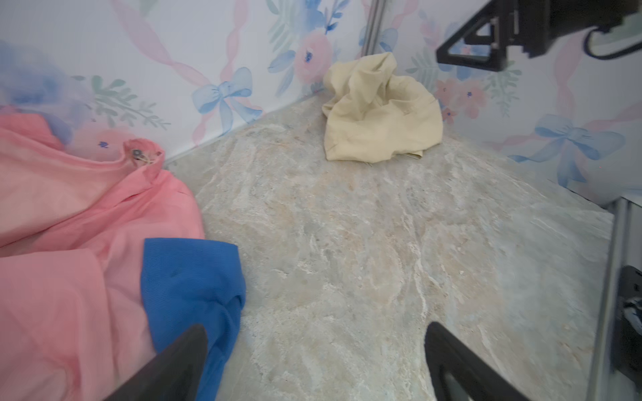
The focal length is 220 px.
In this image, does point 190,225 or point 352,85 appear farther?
point 352,85

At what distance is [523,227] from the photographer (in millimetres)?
437

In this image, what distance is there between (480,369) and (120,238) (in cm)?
33.4

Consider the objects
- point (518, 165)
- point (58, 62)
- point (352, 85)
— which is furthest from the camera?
point (518, 165)

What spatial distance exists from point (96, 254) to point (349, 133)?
0.44 metres

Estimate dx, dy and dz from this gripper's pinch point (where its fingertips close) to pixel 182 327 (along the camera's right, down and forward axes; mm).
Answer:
(-151, 81, 160)

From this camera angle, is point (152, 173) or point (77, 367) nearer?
point (77, 367)

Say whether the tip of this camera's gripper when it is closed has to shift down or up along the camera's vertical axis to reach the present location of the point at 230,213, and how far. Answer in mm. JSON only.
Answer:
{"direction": "up", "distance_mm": 35}

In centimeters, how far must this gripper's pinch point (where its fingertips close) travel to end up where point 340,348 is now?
24.2

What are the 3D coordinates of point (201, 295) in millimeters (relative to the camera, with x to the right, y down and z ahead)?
(-143, 107, 279)

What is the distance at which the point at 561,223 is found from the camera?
451mm

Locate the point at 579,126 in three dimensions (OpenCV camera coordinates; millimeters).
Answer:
(583, -159, 497)

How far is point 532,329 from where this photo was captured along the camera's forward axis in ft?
1.08

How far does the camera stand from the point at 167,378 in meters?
0.07

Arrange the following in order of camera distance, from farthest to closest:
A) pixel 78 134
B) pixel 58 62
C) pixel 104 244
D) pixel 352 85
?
pixel 352 85, pixel 78 134, pixel 58 62, pixel 104 244

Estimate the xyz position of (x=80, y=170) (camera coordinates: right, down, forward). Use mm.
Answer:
(-305, -40, 290)

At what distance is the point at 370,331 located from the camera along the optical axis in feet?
1.02

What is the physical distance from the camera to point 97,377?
0.20 meters

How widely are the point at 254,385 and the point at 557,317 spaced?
1.477ft

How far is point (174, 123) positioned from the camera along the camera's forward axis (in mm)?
454

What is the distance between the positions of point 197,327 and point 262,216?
319 millimetres

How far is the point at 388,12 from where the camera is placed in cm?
65.7

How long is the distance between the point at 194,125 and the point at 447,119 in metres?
0.70

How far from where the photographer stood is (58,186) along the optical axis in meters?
0.29

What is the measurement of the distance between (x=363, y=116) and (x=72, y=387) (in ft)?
1.88

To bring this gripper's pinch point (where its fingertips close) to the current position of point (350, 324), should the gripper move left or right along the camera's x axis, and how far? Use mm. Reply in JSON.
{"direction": "right", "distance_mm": 48}

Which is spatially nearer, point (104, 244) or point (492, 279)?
point (104, 244)
